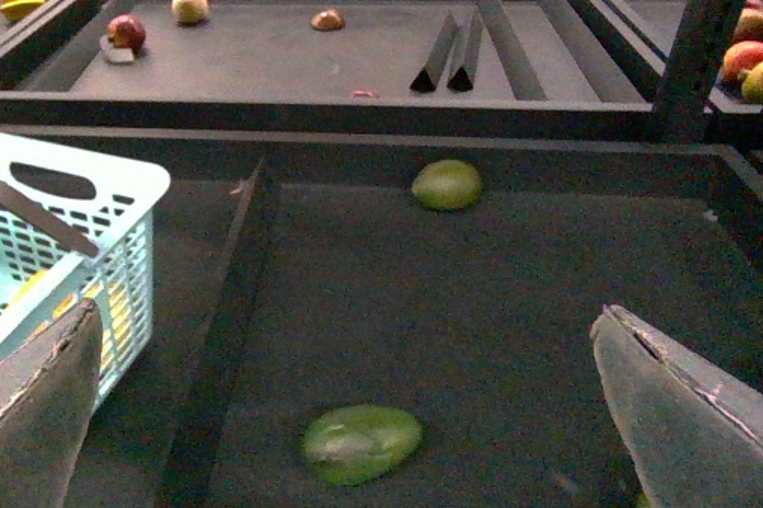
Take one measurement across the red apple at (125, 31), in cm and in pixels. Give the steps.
Actual size ≈ 7.8 cm
Edges: (107, 27), (146, 36)
Size in the image = sqrt((146 - 107)^2 + (36 - 27)^2) = 40 px
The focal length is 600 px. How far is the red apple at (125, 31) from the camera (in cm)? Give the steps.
Depth = focal length * actual size / size in the image = 600 * 7.8 / 40 = 117.0 cm
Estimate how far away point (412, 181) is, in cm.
85.1
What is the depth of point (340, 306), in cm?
67.5
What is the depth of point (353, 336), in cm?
63.7
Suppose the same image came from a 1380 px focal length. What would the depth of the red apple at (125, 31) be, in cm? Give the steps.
Depth = focal length * actual size / size in the image = 1380 * 7.8 / 40 = 269.1 cm
